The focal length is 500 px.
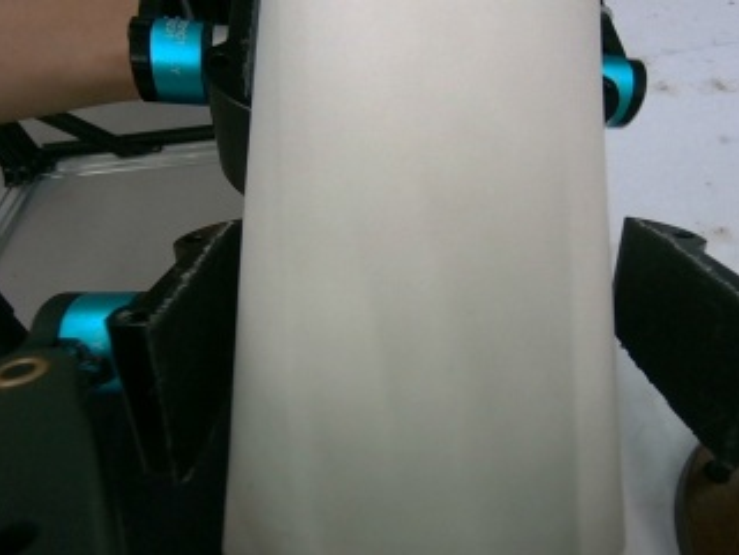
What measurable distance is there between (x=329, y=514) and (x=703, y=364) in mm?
64

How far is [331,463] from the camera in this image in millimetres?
72

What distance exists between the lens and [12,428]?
5.8 cm

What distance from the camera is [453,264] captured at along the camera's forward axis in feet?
0.235

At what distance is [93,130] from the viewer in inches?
56.90

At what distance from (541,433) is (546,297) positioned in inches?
0.77

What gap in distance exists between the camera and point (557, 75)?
0.274 ft

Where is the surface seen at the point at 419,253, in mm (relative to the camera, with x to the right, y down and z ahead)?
(7, -3, 72)

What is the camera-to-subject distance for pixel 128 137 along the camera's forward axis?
1.497 meters

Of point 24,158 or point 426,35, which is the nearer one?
point 426,35

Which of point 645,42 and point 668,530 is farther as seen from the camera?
point 645,42

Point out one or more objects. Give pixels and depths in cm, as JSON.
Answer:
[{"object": "cup", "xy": [423, 287], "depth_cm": 7.2}]

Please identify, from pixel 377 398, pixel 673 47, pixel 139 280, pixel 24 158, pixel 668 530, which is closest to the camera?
pixel 377 398

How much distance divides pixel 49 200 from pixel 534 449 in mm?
1620

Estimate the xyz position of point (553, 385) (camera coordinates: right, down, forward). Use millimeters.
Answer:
(26, 15, 71)

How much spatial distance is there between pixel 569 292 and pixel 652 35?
1.403 feet

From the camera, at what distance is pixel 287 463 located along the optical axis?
0.074 meters

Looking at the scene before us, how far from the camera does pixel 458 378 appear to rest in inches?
2.77
